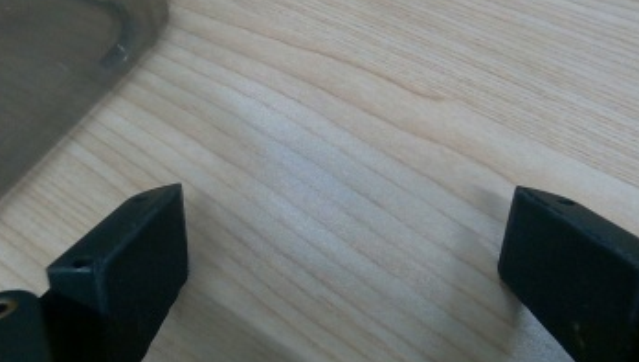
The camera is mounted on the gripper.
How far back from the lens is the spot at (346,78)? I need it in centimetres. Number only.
13.2
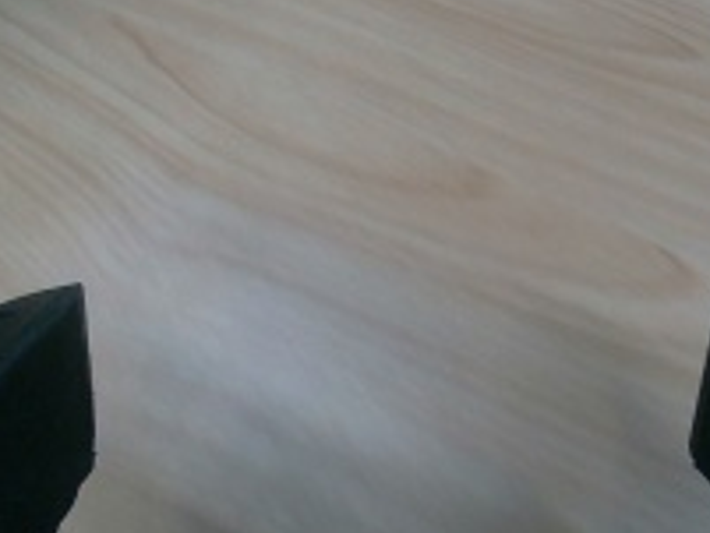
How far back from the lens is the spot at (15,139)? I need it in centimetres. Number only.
16.0
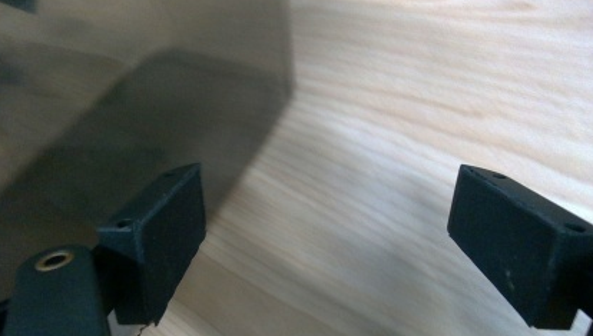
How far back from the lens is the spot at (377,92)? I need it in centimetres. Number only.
16.6
